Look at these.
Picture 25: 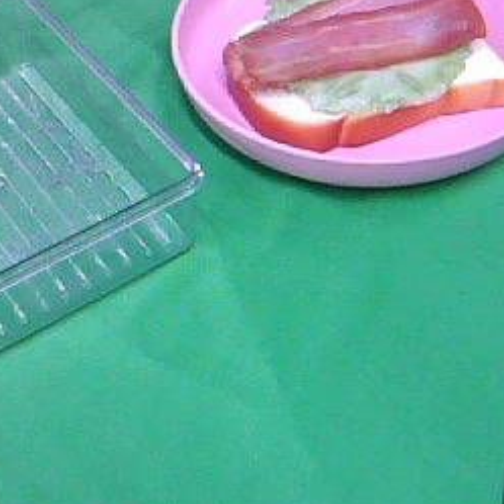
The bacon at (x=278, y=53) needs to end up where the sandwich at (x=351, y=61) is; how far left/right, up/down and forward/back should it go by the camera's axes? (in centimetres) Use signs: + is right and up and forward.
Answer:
3.7, -0.5, -0.5
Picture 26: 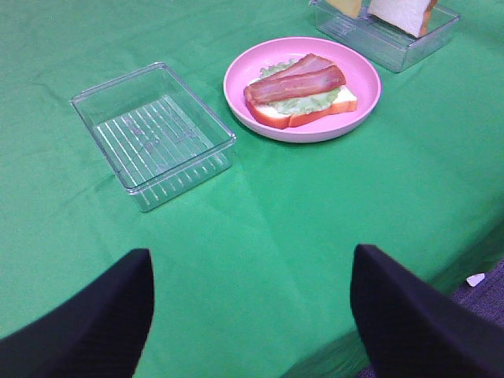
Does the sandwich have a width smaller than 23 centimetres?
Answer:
yes
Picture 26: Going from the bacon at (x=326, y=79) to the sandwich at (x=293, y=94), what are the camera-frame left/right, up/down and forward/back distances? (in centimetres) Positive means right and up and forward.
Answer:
-4.5, -2.2, -1.1
